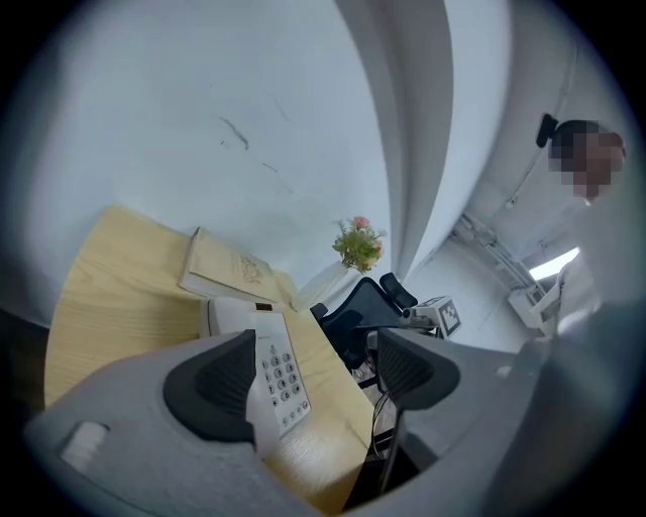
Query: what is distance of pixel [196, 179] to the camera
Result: about 24.3 centimeters
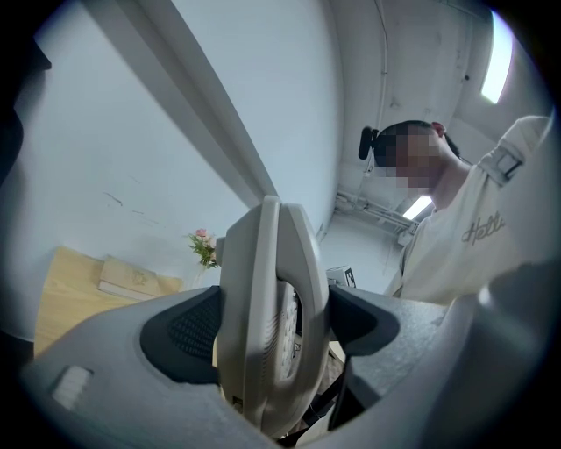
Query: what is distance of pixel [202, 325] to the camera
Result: about 7.3 centimeters
